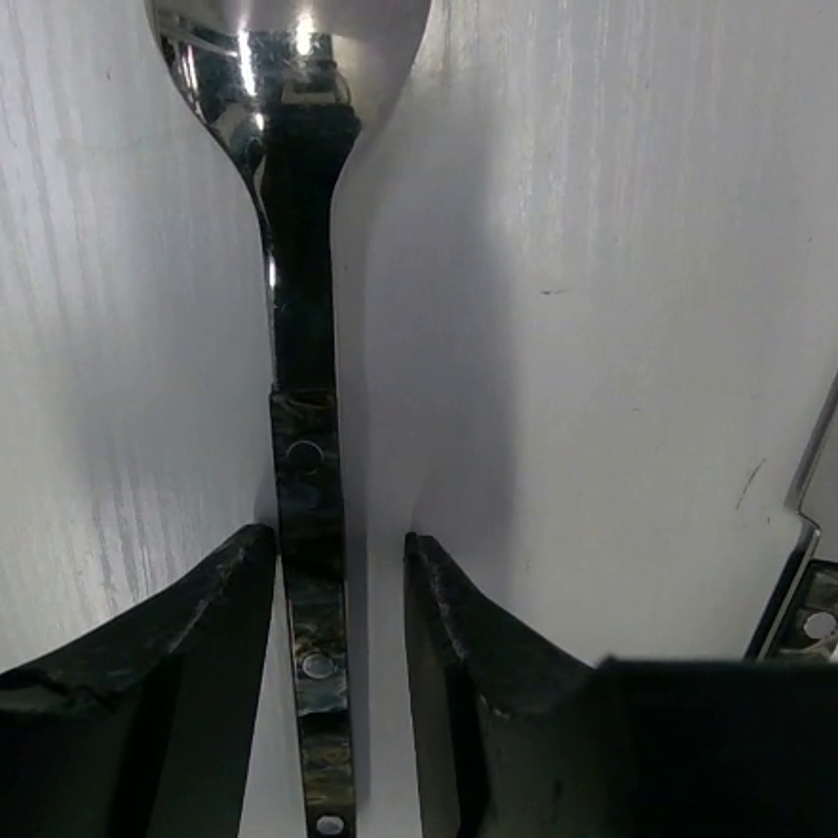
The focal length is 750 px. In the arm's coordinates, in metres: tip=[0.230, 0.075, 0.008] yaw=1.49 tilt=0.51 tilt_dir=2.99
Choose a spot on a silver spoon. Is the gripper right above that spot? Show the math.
Silver spoon: at (285, 80)
Going straight down, the gripper lands at: (334, 546)
Error right in the picture ≈ -0.007 m
Error up in the picture ≈ 0.083 m
Picture right, in the arm's axes = (cos(yaw), sin(yaw)) = (cos(1.49), sin(1.49)) = (0.081, 0.997)
Picture up, in the arm's axes = (-sin(yaw), cos(yaw)) = (-0.997, 0.081)
Move = error right × picture right + error up × picture up = -0.007 × (0.081, 0.997) + 0.083 × (-0.997, 0.081) = (-0.083, 0.000) m
New position = tip + move = (0.230, 0.075) + (-0.083, 0.000) = (0.147, 0.075) m
Distance to move = √((-0.083)² + 0.000²) = 0.083 m
Lined up (within 0.02 m)? 0.083 ≥ 0.02, so no
